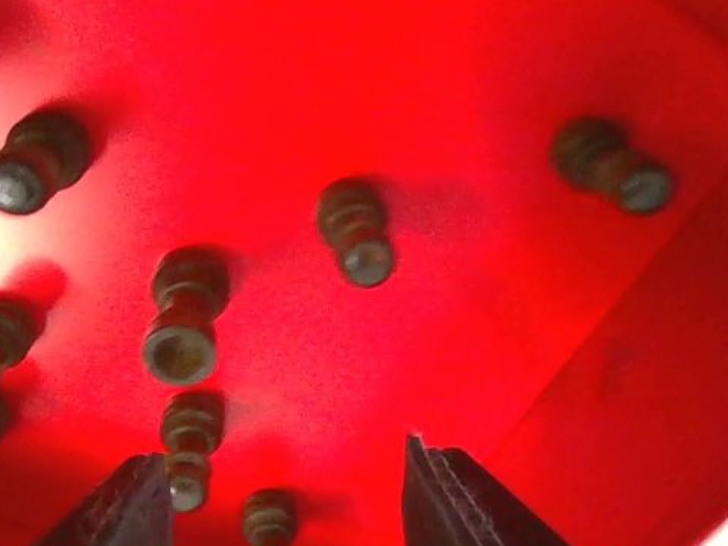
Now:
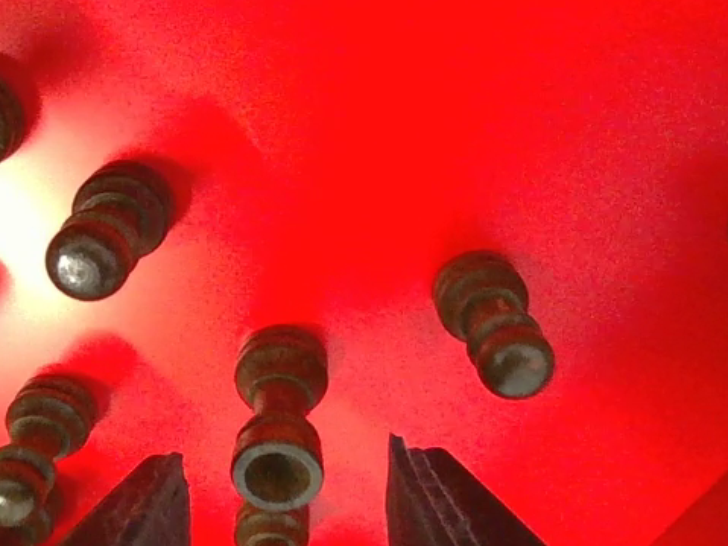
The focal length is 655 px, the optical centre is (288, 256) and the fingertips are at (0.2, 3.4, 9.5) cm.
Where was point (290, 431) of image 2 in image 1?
[189, 319]
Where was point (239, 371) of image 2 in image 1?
[154, 283]
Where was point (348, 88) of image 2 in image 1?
[236, 47]
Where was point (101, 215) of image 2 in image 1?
[28, 147]
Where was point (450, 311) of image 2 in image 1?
[324, 225]
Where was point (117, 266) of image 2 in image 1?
[42, 188]
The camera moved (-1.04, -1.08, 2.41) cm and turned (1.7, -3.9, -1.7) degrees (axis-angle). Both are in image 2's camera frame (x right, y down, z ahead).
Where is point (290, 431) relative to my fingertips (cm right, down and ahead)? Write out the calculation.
In image 1: (189, 319)
Lens distortion: small
With the camera's turn undone = (189, 319) rotated by (-1.7, 3.9, 1.7) degrees = (232, 336)
Disparity in y = 336 - 431 = -95 px
Pixels from centre = 336 - 256 = 80 px
Depth = (focal length * move down - pixels from centre * move ahead) / disparity = (655 * (-1.08) - 80 * 2.41) / (-95) = (-707.4 - 192.8) / (-95) = -900.2 / (-95) = 9.5 cm
Right of the camera = (x - centre x) * depth / focal length = (290 - 288) * 9.5 / 655 = 0.0 cm
Down from the camera = (y - centre y) * depth / focal length = (431 - 256) * 9.5 / 655 = 2.5 cm
From the fingertips = (right, down, depth) - fingertips = (0.0, 2.5, 9.5) - (0.2, 3.4, 9.5) = (-0.2, -0.9, 0.0) cm
Is that point where the fingertips would close? yes
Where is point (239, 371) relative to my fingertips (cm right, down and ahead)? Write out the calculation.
In image 1: (154, 283)
Lens distortion: small
With the camera's turn undone = (154, 283) rotated by (-1.7, 3.9, 1.7) degrees = (199, 299)
Disparity in y = 299 - 371 = -72 px
Pixels from centre = 299 - 256 = 43 px
Depth = (focal length * move down - pixels from centre * move ahead) / disparity = (655 * (-1.08) - 43 * 2.41) / (-72) = (-707.4 - 103.63) / (-72) = -811.03 / (-72) = 11.3 cm
Right of the camera = (x - centre x) * depth / focal length = (239 - 288) * 11.3 / 655 = -0.8 cm
Down from the camera = (y - centre y) * depth / focal length = (371 - 256) * 11.3 / 655 = 2.0 cm
From the fingertips = (right, down, depth) - fingertips = (-0.8, 2.0, 11.3) - (0.2, 3.4, 9.5) = (-1.0, -1.4, 1.8) cm
Is that point where the fingertips would close? no
